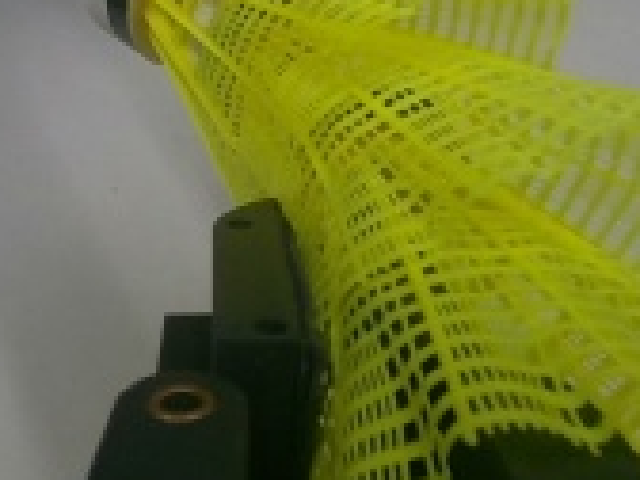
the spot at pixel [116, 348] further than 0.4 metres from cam no
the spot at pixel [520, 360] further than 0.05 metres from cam yes
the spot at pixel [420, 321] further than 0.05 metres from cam yes
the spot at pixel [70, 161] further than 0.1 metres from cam yes
